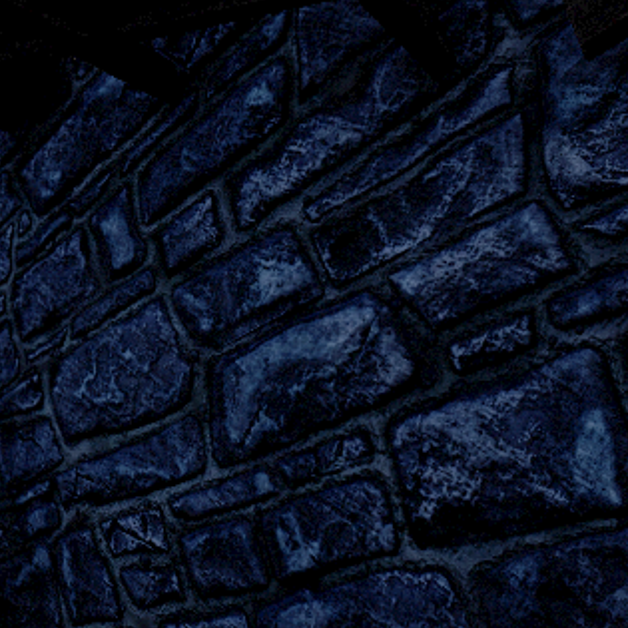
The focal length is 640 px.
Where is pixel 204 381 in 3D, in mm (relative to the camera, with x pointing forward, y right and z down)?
(3365, -591, 372)

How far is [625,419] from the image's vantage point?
2327 mm

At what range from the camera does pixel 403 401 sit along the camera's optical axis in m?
2.77

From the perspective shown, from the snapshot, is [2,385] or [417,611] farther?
[2,385]

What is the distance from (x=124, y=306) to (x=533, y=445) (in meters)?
2.39

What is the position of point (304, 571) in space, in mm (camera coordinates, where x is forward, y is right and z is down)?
(2923, -46, 1246)

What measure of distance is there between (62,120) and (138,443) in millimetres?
2082

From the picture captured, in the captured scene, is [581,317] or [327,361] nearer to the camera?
[581,317]

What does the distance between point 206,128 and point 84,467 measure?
2.11 metres

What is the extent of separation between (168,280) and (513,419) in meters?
1.98

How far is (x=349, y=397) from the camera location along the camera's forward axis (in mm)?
2901

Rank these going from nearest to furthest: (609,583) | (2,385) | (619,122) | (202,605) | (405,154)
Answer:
(609,583), (619,122), (405,154), (202,605), (2,385)

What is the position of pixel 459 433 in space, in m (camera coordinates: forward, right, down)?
(2.62, 0.59, 0.50)

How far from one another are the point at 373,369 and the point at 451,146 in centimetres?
94

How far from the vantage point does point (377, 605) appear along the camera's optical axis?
271cm

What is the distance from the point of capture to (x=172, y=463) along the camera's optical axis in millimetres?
3434

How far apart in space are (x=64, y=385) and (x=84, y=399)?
22 centimetres

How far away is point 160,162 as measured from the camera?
3.67 m

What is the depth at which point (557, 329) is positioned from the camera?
249 centimetres

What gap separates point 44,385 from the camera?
409 centimetres

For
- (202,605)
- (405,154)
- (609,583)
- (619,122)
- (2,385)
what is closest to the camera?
(609,583)

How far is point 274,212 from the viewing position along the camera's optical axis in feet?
10.6

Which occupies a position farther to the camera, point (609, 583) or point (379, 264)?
point (379, 264)
